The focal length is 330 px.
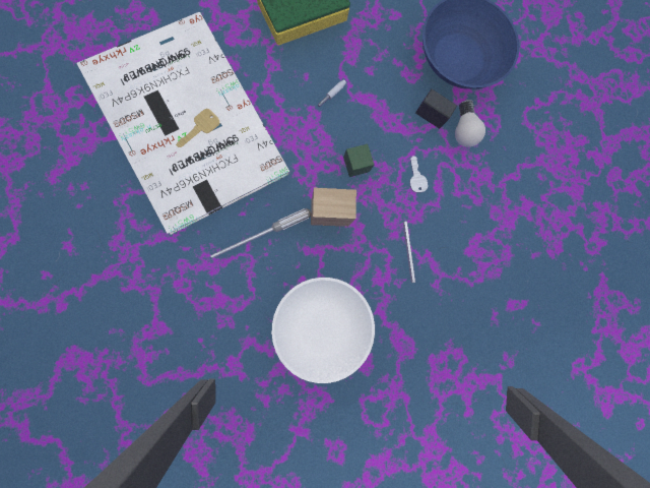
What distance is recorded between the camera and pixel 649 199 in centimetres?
43.9

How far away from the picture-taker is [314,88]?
0.41 meters

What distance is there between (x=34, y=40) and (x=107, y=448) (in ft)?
1.53

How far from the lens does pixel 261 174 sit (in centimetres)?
38.4

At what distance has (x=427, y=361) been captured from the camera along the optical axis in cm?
38.7

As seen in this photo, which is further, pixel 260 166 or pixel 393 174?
pixel 393 174

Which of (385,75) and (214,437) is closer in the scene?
(214,437)

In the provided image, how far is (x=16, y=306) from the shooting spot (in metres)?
0.35

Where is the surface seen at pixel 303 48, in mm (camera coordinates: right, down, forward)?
(-27, -246, 419)

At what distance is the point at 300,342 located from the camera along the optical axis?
0.37m

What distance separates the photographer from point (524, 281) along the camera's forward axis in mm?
410

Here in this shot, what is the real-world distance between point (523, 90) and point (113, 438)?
638mm

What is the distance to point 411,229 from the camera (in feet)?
1.33

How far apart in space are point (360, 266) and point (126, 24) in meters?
0.40

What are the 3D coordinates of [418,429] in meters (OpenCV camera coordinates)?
(0.107, 0.210, 0.377)

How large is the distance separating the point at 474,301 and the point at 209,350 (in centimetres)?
31.3
